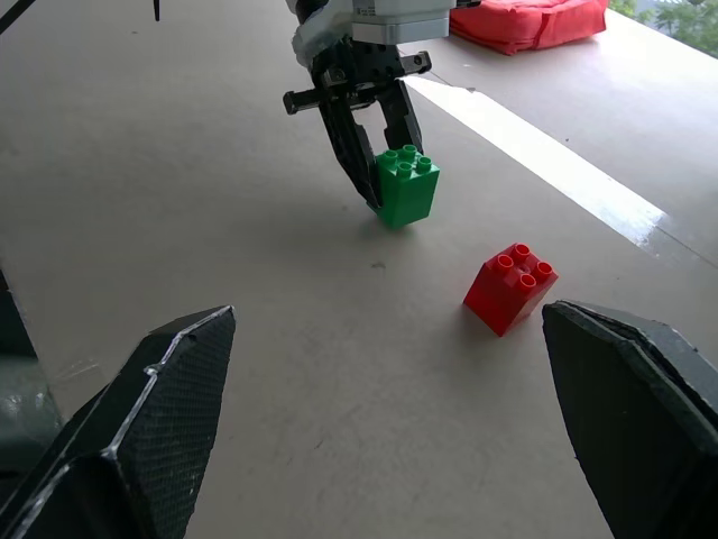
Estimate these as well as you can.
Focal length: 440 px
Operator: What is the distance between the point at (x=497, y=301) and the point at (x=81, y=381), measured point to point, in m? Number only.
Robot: 0.212
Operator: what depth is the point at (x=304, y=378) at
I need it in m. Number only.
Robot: 0.221
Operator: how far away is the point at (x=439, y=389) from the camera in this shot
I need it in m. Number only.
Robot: 0.225
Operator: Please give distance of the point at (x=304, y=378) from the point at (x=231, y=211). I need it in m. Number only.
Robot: 0.128
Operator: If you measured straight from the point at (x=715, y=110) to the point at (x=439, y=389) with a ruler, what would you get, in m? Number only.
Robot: 0.473
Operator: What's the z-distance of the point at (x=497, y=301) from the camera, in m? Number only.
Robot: 0.239
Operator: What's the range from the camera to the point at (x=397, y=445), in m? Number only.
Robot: 0.205
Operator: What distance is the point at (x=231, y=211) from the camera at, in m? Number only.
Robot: 0.290
